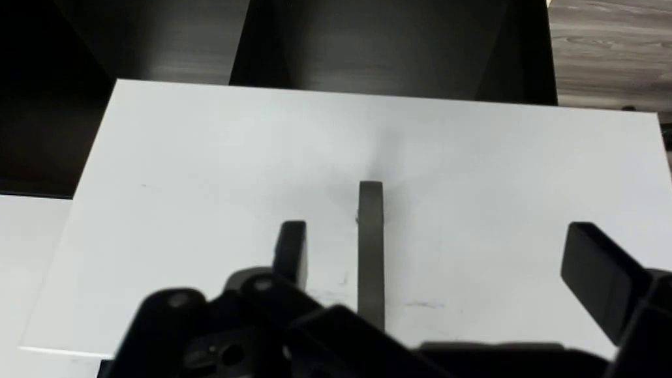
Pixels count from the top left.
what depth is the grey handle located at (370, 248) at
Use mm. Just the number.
218
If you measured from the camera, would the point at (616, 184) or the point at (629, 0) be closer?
point at (616, 184)
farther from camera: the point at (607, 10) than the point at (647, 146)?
Yes
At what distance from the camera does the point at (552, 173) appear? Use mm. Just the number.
266
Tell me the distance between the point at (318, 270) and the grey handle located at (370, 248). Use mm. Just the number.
37
